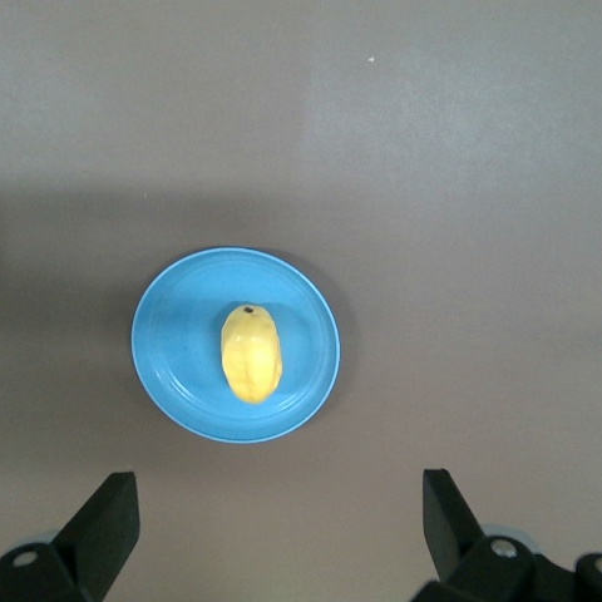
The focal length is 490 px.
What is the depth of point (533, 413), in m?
0.49
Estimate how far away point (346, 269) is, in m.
0.45
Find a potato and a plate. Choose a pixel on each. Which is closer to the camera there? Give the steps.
Potato: at (250, 355), depth ≈ 40.8 cm
Plate: at (178, 364), depth ≈ 47.9 cm
Depths: 40.8 < 47.9
Closer to the camera: potato
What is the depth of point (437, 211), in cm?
43.5
